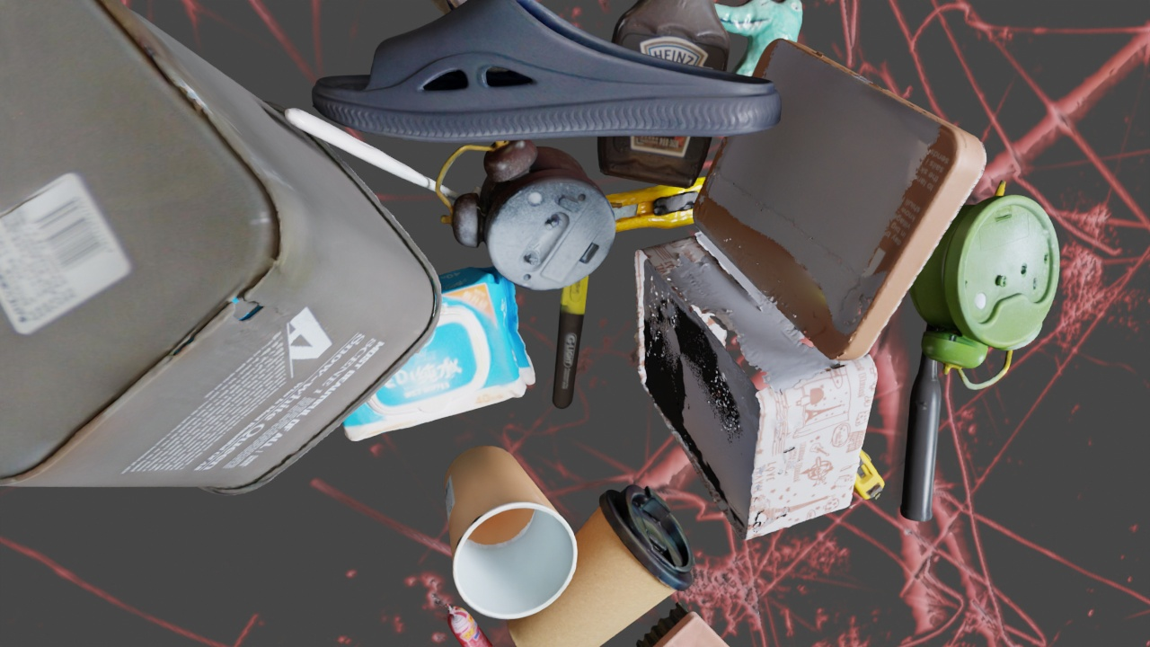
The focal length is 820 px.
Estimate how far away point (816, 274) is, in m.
0.456
